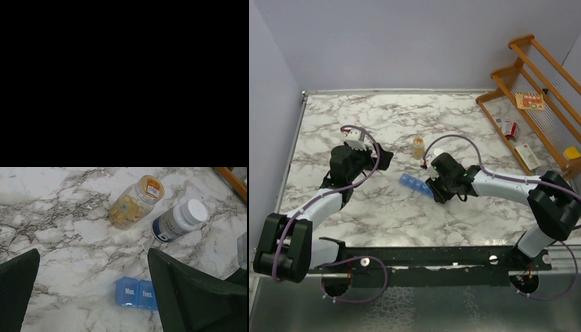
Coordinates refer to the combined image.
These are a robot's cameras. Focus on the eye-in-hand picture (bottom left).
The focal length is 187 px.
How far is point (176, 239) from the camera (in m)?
0.362
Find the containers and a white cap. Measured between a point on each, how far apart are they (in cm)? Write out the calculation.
Containers: at (135, 293), depth ≈ 26.0 cm
White cap: at (195, 211), depth ≈ 27.8 cm
Offset in the image plane ≈ 14.9 cm
Depth offset = 27.8 - 26.0 = 1.8 cm
Total distance = sqrt(offset in the image plane^2 + depth offset^2) = sqrt(14.9^2 + 1.8^2) = 15.0 cm
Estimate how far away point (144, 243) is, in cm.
32.9
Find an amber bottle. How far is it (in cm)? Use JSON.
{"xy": [135, 201], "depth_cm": 25.7}
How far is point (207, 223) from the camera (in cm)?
41.8
